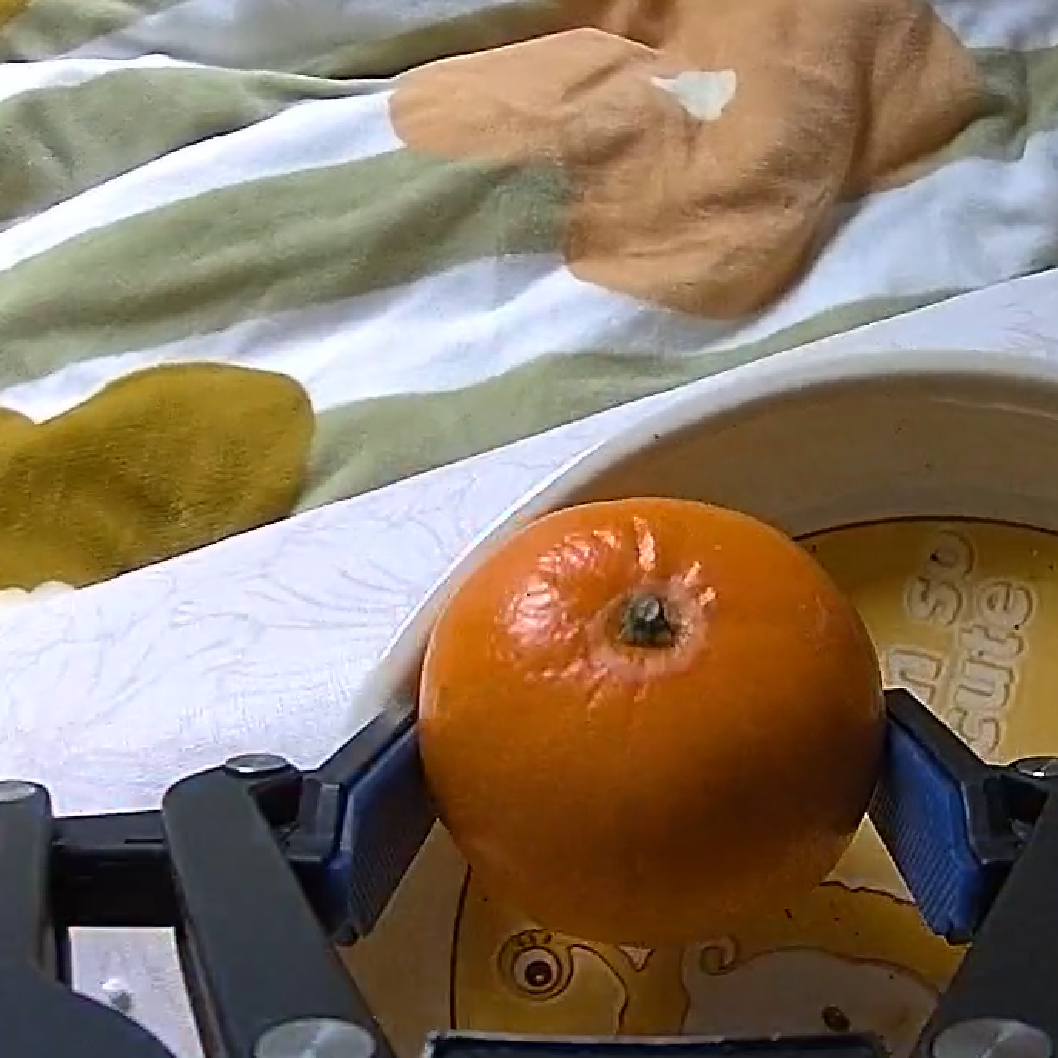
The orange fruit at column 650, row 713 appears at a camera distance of 11.8 centimeters.
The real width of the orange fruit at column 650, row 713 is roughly 5.3 centimeters.
